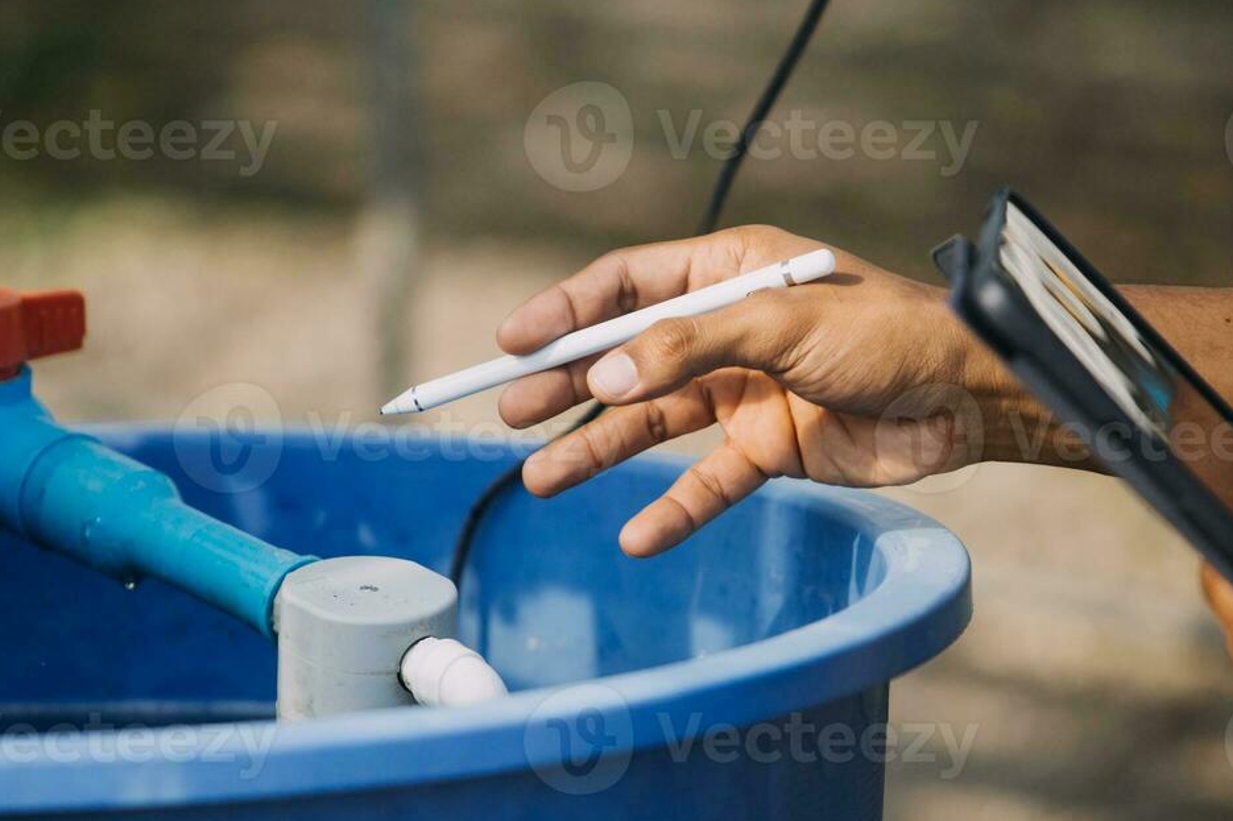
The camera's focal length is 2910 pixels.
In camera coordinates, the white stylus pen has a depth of 1068 mm.
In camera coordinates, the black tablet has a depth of 909 mm.
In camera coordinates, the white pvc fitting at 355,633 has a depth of 952 mm.
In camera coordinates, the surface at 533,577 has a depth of 1155 mm.
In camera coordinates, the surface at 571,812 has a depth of 882 mm.
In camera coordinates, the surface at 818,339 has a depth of 1055 mm.
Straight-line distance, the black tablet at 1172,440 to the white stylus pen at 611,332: 243 mm.
